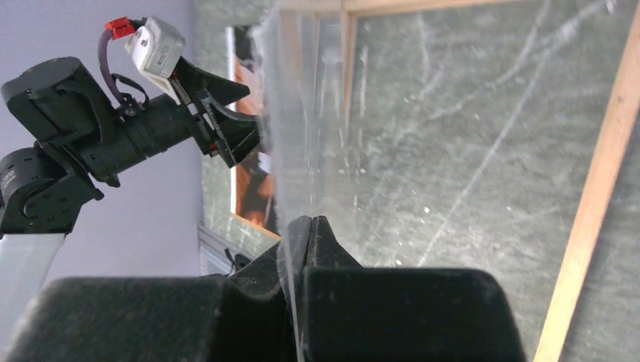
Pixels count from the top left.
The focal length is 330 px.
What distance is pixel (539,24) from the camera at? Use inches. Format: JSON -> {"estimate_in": 12.4}
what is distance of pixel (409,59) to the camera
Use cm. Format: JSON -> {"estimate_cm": 41.3}
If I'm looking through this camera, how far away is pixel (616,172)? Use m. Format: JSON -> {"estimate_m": 0.293}
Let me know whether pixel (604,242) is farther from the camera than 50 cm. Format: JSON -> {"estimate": false}
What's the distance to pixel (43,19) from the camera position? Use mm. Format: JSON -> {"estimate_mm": 590}
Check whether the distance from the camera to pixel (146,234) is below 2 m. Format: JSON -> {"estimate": true}
